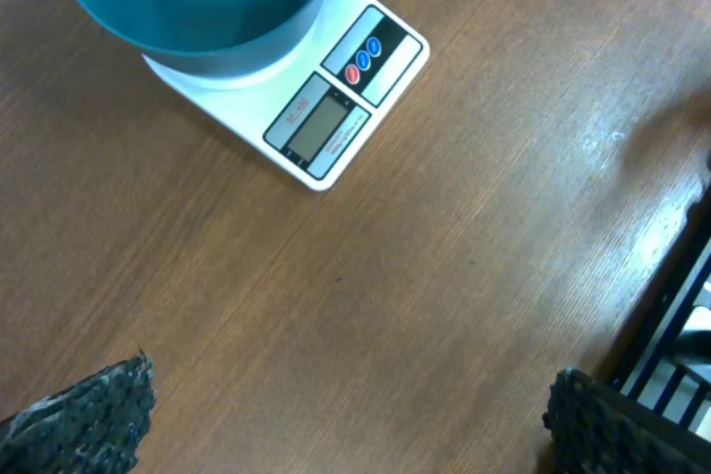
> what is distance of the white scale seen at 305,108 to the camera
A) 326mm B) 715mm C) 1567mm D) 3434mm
A)
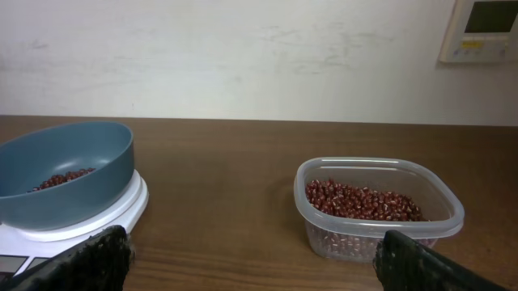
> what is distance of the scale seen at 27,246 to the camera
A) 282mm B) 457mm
A)
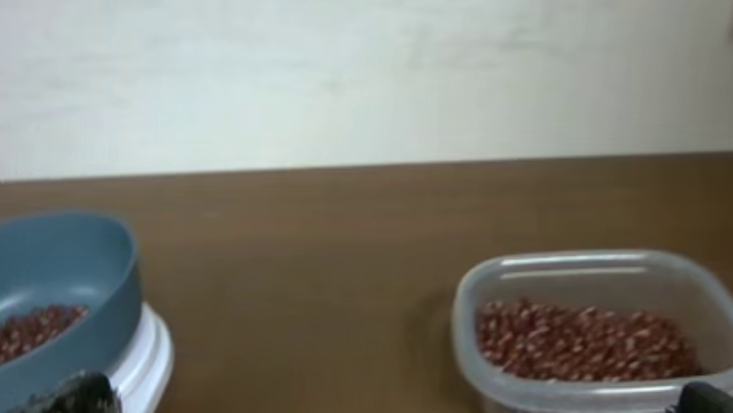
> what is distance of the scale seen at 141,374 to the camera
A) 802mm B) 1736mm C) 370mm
C)
